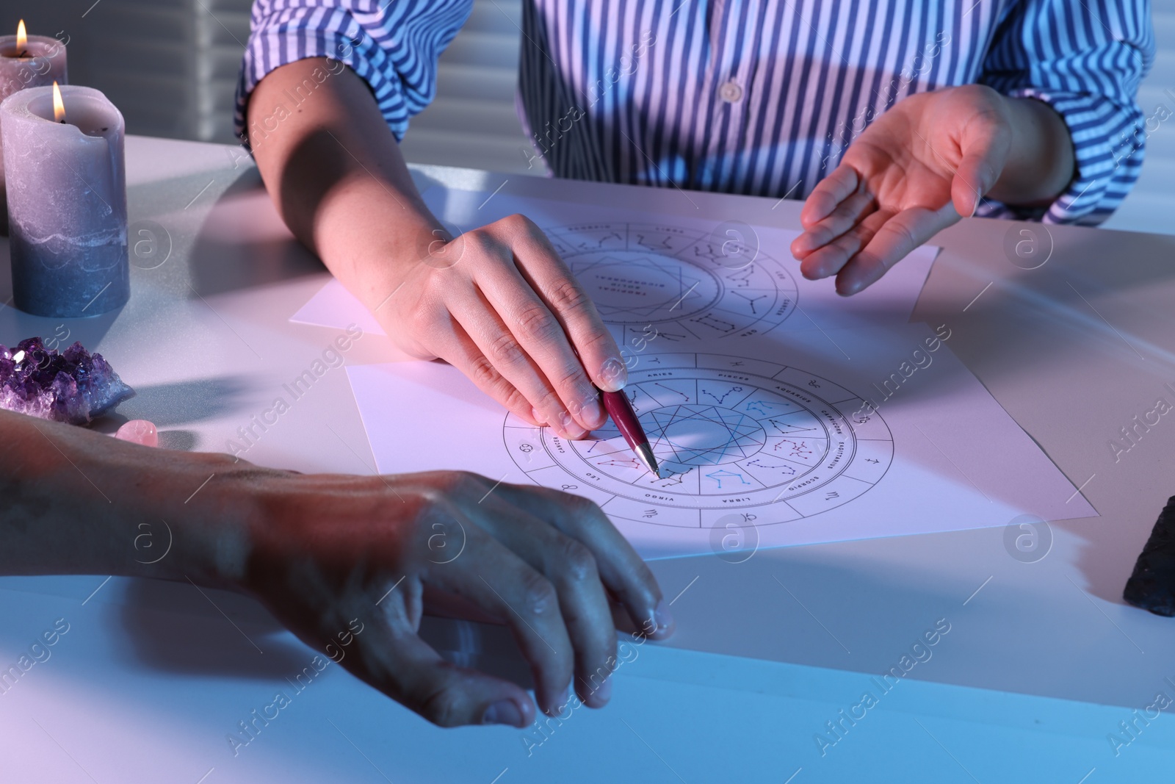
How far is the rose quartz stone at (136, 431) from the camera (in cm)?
62.8
